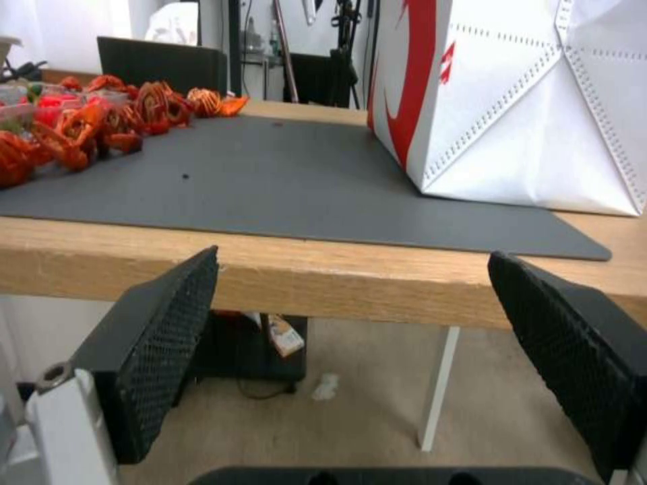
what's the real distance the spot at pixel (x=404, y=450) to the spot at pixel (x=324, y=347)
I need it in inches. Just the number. 17.5
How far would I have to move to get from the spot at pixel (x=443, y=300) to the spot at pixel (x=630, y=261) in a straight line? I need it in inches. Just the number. 5.5
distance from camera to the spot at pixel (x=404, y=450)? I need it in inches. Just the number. 40.0
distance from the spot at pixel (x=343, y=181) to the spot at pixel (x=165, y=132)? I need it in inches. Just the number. 9.8
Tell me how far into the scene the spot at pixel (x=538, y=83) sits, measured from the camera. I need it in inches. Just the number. 10.0
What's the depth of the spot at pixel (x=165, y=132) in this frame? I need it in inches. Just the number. 16.0
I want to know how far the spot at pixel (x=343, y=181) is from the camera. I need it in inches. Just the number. 11.8
